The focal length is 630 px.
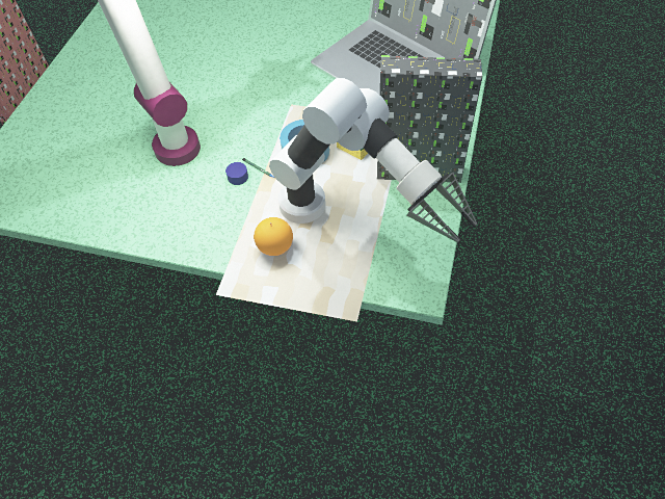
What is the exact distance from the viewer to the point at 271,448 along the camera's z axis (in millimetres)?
2000

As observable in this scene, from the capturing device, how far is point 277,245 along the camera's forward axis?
1.278 m

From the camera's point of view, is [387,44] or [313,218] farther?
[387,44]

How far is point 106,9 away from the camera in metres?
1.153

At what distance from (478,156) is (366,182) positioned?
1370 millimetres

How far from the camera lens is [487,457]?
6.409 ft

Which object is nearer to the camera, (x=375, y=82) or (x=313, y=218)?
(x=313, y=218)

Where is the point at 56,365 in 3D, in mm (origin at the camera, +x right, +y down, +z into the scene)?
(-943, 396, 2193)

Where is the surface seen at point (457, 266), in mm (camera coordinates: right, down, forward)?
(474, 64, 2356)

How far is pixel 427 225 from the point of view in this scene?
111.0 cm

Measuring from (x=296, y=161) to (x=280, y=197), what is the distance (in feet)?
0.542

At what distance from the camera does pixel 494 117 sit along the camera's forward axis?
2.791 m

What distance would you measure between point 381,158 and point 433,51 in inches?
26.43

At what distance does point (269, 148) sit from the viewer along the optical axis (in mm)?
1504

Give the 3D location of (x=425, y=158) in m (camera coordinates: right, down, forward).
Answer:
(0.204, -0.199, 1.366)

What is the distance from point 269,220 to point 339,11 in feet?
2.666

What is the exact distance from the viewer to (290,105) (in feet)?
5.196

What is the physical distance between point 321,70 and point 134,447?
4.281ft

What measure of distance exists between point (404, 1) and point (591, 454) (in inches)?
57.91

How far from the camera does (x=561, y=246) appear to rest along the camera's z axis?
7.837 feet
